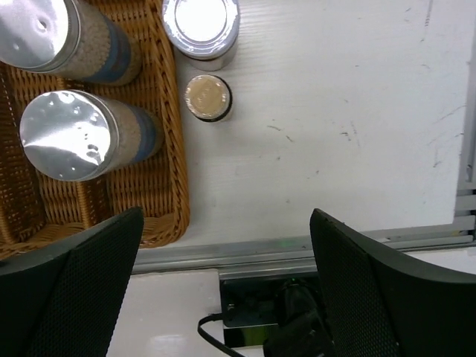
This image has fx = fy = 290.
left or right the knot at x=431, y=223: Knot not visible
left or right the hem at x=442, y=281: Not visible
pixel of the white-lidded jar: x=199, y=22
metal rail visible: Yes
